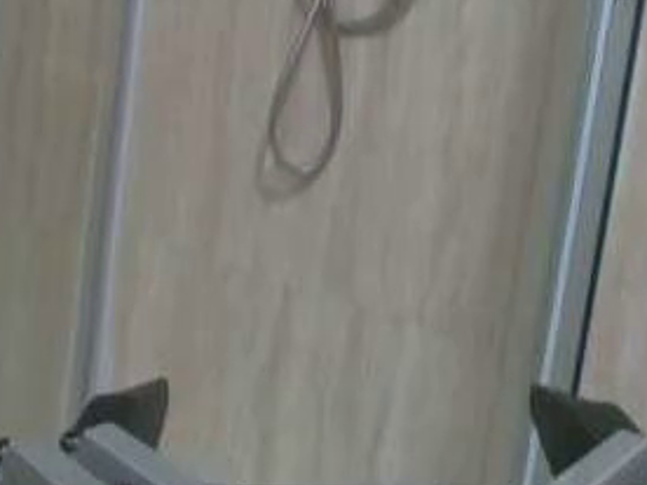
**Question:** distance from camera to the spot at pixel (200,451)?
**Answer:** 133 cm.

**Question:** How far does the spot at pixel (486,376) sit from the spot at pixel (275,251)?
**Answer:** 37 cm.

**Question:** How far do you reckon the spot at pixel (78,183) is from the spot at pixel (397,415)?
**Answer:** 61 cm.

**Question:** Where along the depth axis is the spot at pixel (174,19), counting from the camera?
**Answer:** 128 cm.

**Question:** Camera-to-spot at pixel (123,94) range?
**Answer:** 61 cm.

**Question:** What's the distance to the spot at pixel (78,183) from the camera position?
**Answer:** 130 cm.

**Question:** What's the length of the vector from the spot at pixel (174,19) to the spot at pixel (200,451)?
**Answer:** 55 cm.

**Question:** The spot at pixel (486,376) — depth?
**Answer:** 122 cm.

